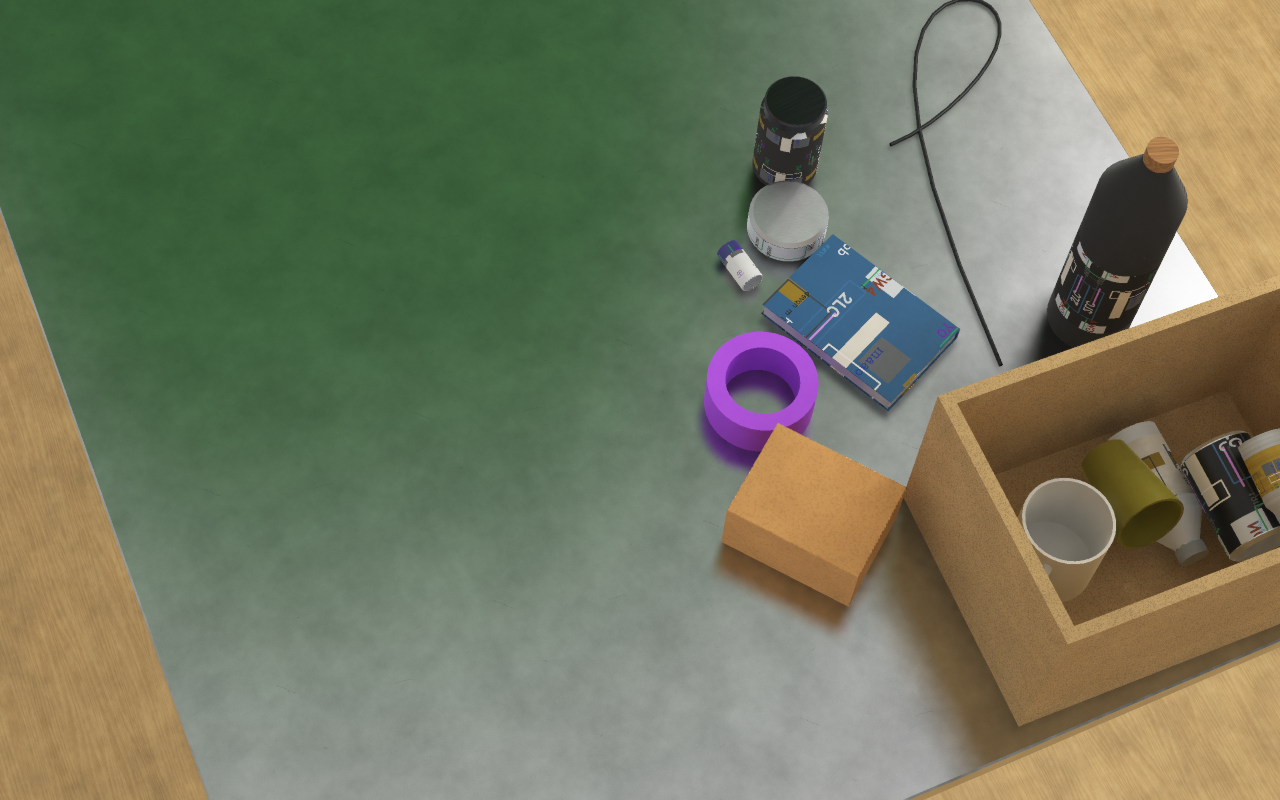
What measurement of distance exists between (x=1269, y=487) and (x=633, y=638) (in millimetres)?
622

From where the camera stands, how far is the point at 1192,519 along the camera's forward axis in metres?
2.090

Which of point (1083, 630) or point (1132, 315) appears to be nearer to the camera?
point (1083, 630)

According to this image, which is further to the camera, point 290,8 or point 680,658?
point 290,8

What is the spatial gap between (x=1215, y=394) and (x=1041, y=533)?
0.838 ft

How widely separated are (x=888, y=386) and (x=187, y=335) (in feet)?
2.379

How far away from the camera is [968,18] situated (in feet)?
7.980

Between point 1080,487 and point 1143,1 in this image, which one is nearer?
point 1080,487

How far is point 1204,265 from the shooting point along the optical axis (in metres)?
3.377

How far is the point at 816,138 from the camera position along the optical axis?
7.331ft

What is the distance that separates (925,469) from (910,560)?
112 millimetres

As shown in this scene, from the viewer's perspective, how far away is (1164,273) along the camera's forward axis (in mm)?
2285

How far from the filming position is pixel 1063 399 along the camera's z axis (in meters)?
2.054

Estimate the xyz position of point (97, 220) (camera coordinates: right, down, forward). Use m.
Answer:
(-0.576, -0.191, 2.266)

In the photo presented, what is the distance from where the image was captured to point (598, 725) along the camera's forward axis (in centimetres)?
202.9

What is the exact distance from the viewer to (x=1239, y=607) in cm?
197.8

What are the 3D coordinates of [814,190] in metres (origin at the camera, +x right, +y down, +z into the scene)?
(0.186, -0.224, 2.278)
